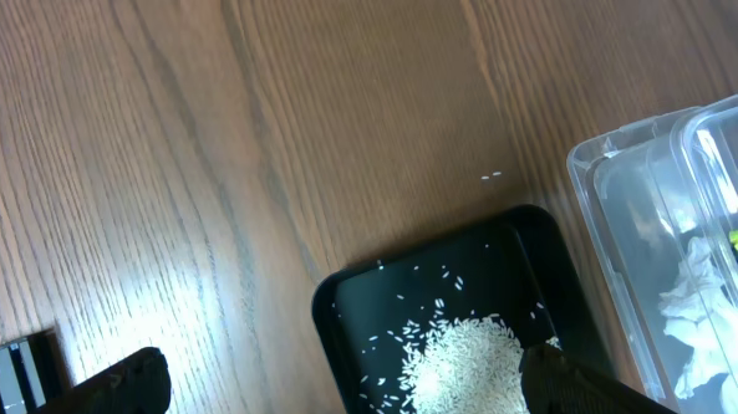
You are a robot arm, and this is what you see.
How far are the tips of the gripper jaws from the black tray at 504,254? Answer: around 26.1 centimeters
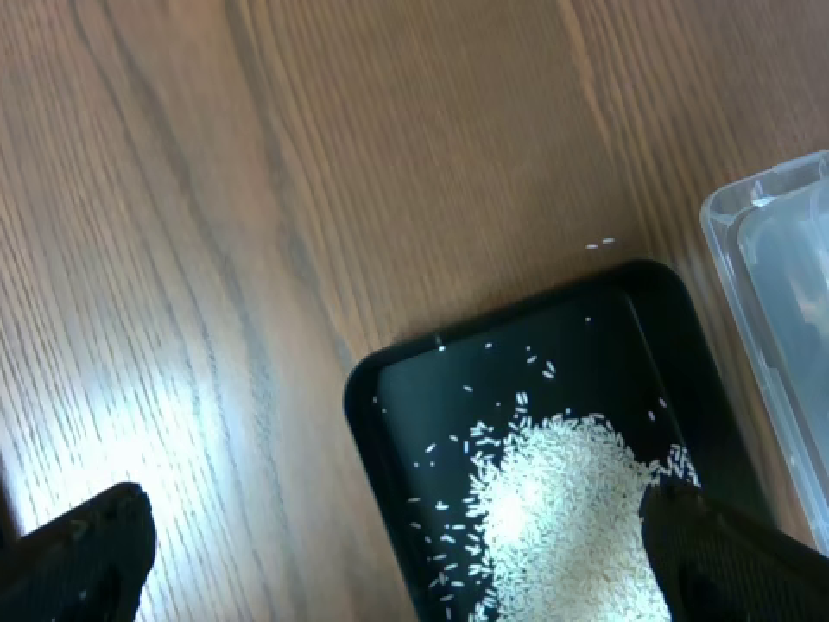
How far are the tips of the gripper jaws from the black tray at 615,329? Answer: around 26.2 centimeters
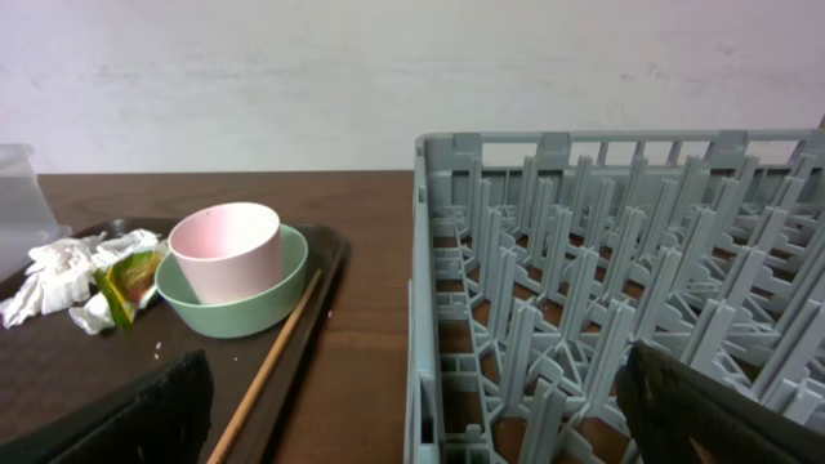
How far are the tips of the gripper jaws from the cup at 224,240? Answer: around 27.1 centimeters
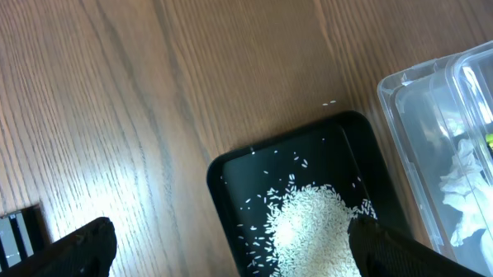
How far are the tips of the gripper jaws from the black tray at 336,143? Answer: around 26.3 centimeters
